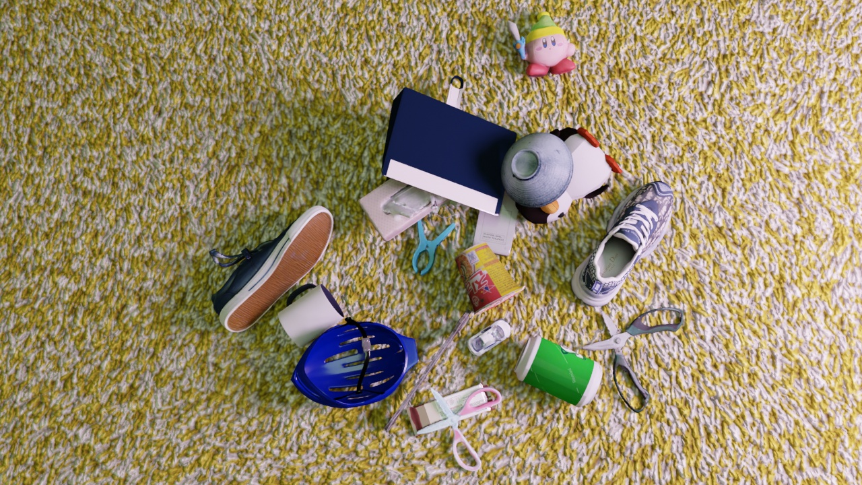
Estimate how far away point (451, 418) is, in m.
1.127
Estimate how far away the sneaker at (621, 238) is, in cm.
111.6
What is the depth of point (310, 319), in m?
1.138
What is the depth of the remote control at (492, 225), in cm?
120.0
